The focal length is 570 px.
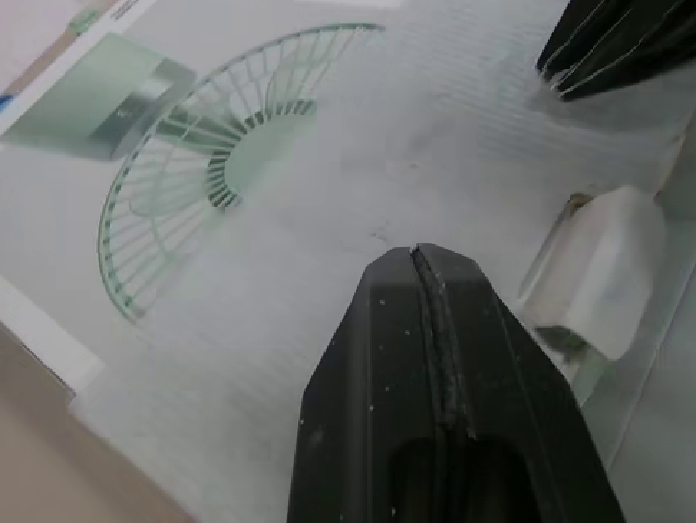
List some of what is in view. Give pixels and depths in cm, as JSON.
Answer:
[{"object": "fan", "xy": [269, 158], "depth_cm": 14.9}]

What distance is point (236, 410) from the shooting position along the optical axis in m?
0.111

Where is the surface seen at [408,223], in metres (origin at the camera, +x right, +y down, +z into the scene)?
(0.013, -0.008, 0.119)

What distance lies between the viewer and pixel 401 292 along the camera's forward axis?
0.078m

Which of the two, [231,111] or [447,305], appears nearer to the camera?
[447,305]

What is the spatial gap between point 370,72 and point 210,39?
8.4 centimetres

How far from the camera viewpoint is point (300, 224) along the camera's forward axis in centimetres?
13.1

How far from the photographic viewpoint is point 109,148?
185 millimetres

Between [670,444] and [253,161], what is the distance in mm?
136

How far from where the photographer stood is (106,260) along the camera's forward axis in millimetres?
154

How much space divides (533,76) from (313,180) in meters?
0.058

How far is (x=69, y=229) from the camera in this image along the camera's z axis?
169 millimetres

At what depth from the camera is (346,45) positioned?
6.47 inches

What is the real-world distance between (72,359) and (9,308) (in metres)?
0.037

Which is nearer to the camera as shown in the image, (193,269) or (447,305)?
(447,305)

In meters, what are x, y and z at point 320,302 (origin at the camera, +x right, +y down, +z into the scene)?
(-0.005, 0.008, 0.116)

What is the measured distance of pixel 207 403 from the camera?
11.4cm

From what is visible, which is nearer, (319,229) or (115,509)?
(319,229)
